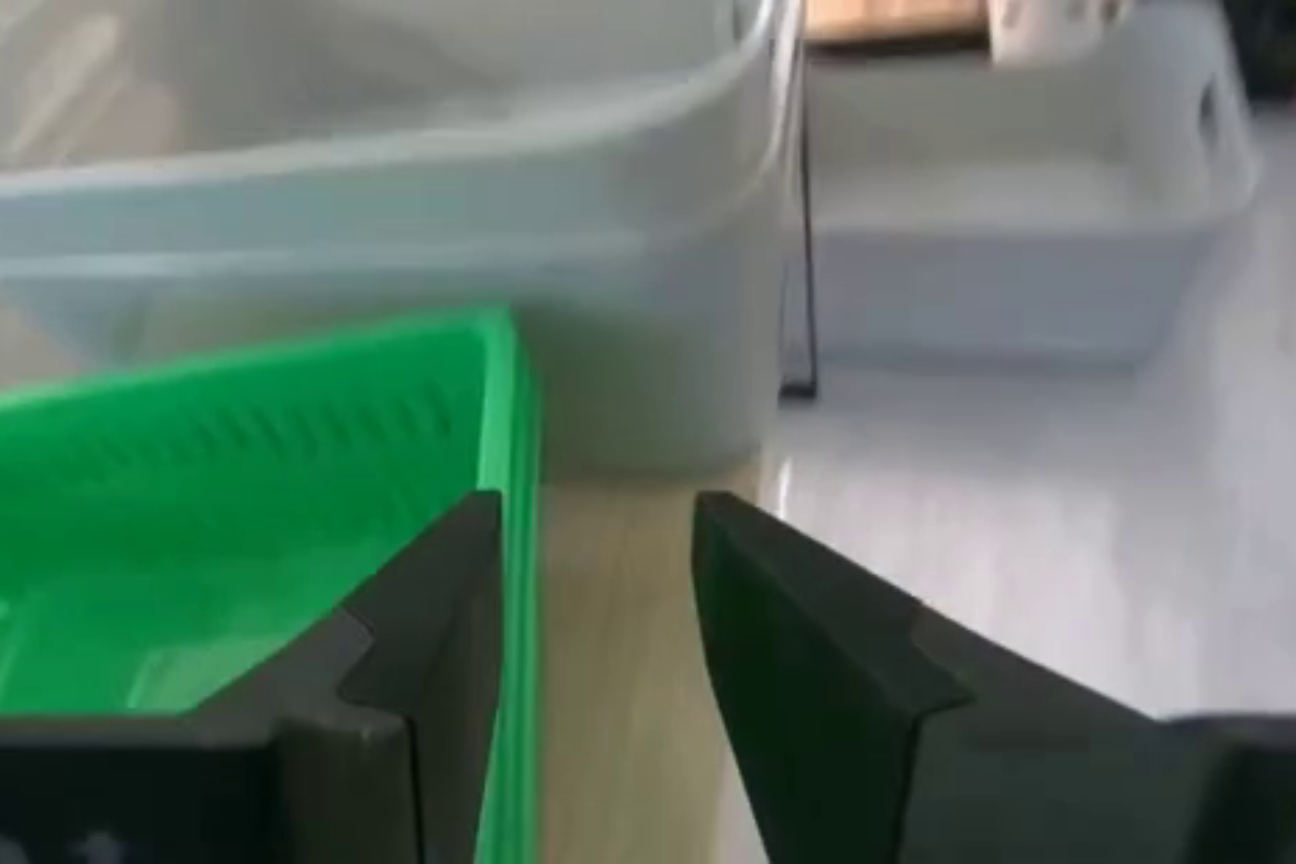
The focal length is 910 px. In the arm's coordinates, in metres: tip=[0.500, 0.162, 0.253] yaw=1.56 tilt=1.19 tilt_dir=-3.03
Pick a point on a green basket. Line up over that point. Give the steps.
Green basket: at (149, 530)
Going straight down, the gripper lands at: (708, 806)
Gap right in the image ≈ -0.122 m
Gap up in the image ≈ 0.066 m
Image right, in the arm's axes = (cos(yaw), sin(yaw)) = (cos(1.56), sin(1.56)) = (0.011, 1.000)
Image up, in the arm's axes = (-sin(yaw), cos(yaw)) = (-1.000, 0.011)
Move = gap right × image right + gap up × image up = -0.122 × (0.011, 1.000) + 0.066 × (-1.000, 0.011) = (-0.067, -0.121) m
Target = tip + move = (0.500, 0.162) + (-0.067, -0.121) = (0.433, 0.041) m
Length of the move = √((-0.067)² + (-0.121)²) = 0.138 m
Lined up to begin with (within 0.02 m)? 0.138 ≥ 0.02, so no
